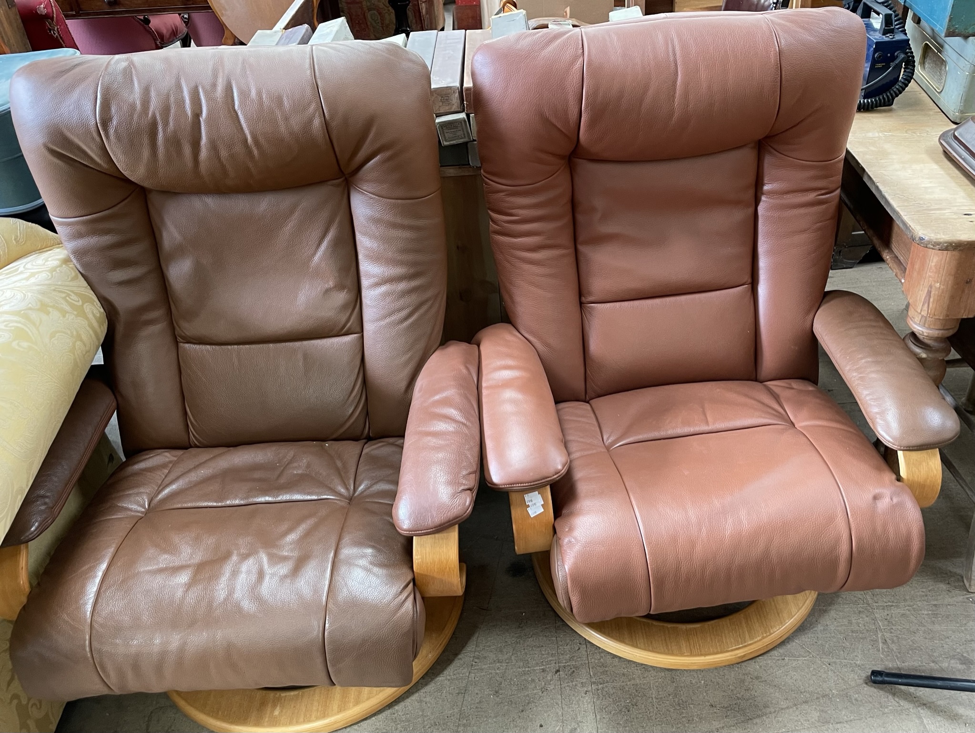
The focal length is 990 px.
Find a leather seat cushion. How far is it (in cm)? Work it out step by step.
Position in the image: (230, 576)
Edges: (16, 623), (409, 541)
Apparent span = √((409 - 16)² + (623 - 541)²) = 401 px
Physical span ≈ 54.0 cm
Distance from the camera = focal length · physical span / apparent span = 990 · 54.0 / 401 = 133.3 cm
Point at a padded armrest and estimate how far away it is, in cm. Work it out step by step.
Position in the image: (440, 444)
Edges: (426, 534), (457, 343)
Apparent span = √((457 - 426)² + (534 - 343)²) = 193 px
Physical span ≈ 26.4 cm
Distance from the camera = focal length · physical span / apparent span = 990 · 26.4 / 193 = 135.4 cm
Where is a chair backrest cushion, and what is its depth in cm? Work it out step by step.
Position in the image: (248, 232)
Edges: (90, 56), (406, 420)
Apparent span = √((406 - 90)² + (420 - 56)²) = 482 px
Physical span ≈ 72.0 cm
Distance from the camera = focal length · physical span / apparent span = 990 · 72.0 / 482 = 147.9 cm
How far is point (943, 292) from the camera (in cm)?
137.8
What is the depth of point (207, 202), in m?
1.478
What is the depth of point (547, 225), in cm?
151.1
